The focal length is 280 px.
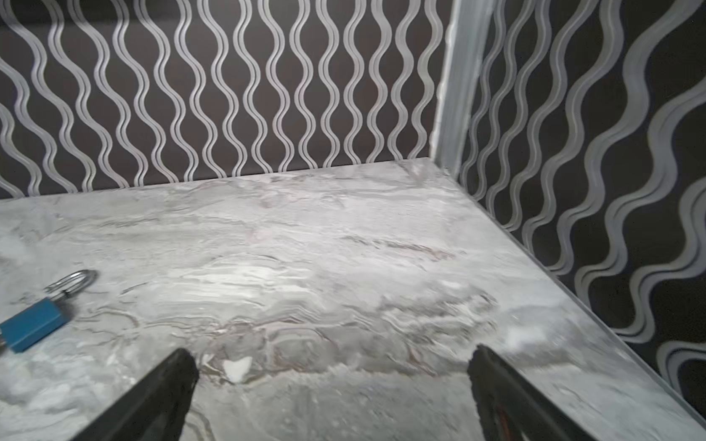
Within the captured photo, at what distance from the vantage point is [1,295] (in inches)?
9.98

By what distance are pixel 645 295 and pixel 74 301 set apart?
51.6 centimetres

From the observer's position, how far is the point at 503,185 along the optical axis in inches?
16.70

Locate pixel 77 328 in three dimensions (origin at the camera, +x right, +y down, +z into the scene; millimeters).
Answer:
(-240, 87, 232)

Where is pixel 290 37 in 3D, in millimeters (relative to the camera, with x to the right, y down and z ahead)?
(-94, -257, 402)

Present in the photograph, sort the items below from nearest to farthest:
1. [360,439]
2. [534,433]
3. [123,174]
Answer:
1. [534,433]
2. [360,439]
3. [123,174]

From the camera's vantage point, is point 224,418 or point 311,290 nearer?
point 224,418

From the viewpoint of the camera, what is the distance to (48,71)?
13.97 inches

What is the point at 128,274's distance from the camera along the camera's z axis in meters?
0.280

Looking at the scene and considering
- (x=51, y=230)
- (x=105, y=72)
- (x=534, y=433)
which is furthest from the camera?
(x=105, y=72)

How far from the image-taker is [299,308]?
255 millimetres

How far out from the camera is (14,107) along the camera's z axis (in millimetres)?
366

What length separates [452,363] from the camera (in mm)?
223

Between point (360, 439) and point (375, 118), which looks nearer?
point (360, 439)

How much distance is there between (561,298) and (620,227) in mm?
83

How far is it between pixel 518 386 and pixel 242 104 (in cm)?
47.1

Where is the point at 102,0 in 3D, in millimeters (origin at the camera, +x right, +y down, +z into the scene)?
(-332, -273, 332)

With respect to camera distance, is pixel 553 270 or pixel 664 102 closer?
pixel 664 102

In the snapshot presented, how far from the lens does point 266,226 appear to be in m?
0.347

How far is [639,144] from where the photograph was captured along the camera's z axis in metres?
0.254

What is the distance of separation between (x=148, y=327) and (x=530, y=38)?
0.497 metres

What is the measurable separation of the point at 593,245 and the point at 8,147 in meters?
0.787

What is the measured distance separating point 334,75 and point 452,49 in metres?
0.194
